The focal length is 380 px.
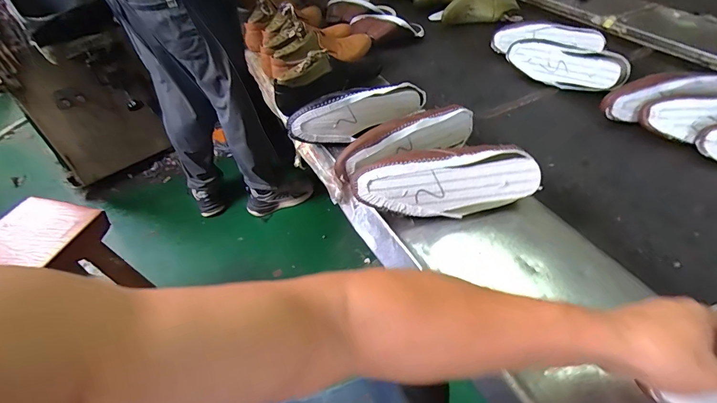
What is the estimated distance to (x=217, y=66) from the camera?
1.073 meters

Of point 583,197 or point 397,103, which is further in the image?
point 397,103

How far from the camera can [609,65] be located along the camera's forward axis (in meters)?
0.795

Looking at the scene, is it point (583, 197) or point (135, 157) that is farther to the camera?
point (135, 157)

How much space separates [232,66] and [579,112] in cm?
88.5

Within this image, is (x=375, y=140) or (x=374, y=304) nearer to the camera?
(x=374, y=304)

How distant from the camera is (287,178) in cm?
150.7

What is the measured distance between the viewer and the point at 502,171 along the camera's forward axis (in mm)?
515

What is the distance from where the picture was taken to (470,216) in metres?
0.553

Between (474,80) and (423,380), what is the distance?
78.3 centimetres

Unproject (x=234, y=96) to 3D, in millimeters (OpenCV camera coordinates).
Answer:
(-383, -324, 1162)

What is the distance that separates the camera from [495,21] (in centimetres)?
117.8

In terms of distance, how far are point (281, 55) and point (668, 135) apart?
0.793 meters

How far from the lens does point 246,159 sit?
55.04 inches

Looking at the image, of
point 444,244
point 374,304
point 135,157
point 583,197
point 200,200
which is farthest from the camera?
point 135,157

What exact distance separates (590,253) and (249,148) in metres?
1.137

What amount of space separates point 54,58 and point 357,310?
1.534 meters

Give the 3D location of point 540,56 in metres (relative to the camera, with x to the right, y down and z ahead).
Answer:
(0.429, -0.342, 0.891)

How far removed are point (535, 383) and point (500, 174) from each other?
256 millimetres

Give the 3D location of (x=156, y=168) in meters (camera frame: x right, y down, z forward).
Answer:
(-1.013, -0.166, 1.893)

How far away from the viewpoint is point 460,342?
0.960 feet

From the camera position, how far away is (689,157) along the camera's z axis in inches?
27.35

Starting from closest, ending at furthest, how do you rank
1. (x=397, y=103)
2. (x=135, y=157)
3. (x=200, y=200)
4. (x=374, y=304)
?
(x=374, y=304) < (x=397, y=103) < (x=200, y=200) < (x=135, y=157)
